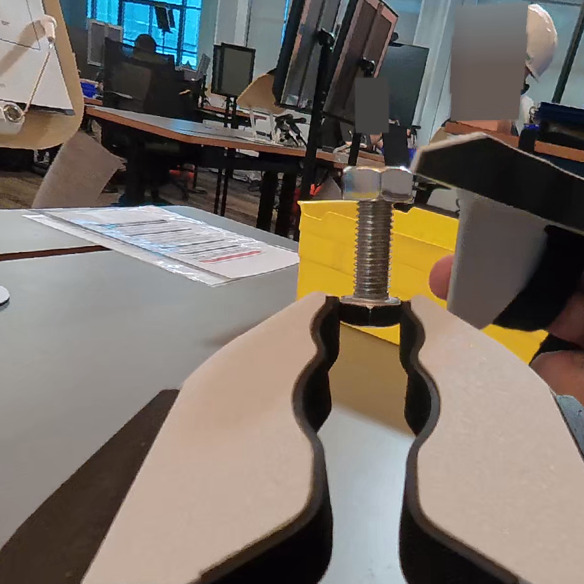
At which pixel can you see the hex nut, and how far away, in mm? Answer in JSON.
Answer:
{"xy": [369, 305], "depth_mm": 132}

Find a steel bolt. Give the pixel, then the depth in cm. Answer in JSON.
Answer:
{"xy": [372, 245], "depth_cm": 13.3}

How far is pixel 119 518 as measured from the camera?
7.4 centimetres

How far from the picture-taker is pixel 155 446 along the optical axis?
0.280ft

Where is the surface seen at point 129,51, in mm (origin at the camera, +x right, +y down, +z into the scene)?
(-954, -1454, 3668)

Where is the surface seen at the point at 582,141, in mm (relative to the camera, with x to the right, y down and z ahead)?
(874, -443, 1534)

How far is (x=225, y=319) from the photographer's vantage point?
491mm

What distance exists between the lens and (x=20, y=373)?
35.4cm

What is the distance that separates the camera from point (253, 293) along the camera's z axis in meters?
0.576

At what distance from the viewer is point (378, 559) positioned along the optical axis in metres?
0.234

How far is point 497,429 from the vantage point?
0.080 metres

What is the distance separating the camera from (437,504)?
0.069 m
